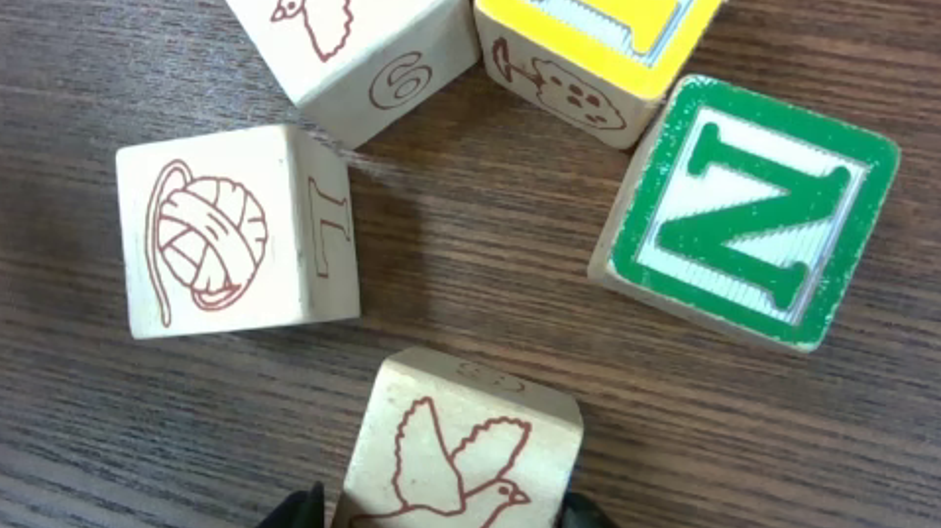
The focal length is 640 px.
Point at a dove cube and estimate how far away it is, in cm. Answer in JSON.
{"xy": [470, 434], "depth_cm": 8.9}
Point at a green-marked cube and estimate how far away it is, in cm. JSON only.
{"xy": [757, 179], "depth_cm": 8.3}
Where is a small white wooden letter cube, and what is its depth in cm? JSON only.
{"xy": [352, 8], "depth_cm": 9.2}
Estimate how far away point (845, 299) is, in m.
0.109
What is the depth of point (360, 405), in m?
0.122
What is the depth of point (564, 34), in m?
0.087
